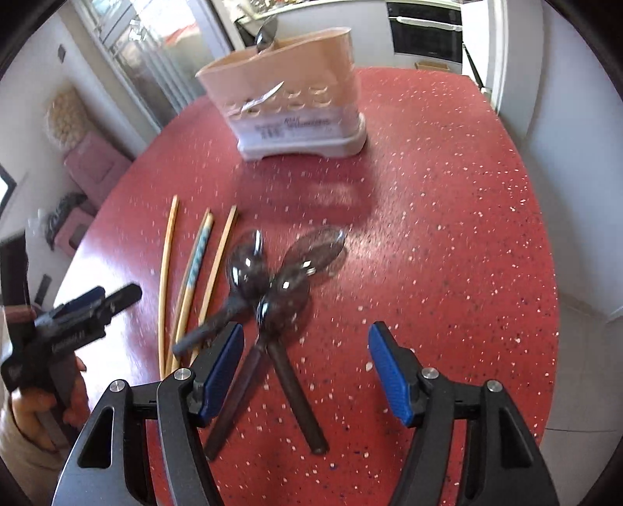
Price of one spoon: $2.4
Operator: Does the camera see the table @ (448, 187) from a shorter distance than the surface at (137, 398)?
Robot: Nope.
Operator: Length of the straight line joining the surface at (137, 398) and the table @ (448, 187)?
Robot: Approx. 0.259 m.
Operator: What margin of depth does the surface at (314, 169) have over the surface at (228, 70)?
Robot: Approx. 0.077 m.
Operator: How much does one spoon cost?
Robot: $2.4
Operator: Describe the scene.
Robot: A speckled red table holds several dark spoons, a few thin wooden sticks and a peach-colored container on a white base. Black gripper jaws with blue pads reach in from the bottom, and a hand holding a black device is at the left. A kitchen area with an oven is visible in the background.
Operator: How much distance separates the camera from the surface at (278, 66)?
Robot: Approx. 0.151 m.
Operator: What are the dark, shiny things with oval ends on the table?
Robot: Dark plastic spoons
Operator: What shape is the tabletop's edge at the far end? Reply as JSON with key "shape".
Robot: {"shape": "rounded"}
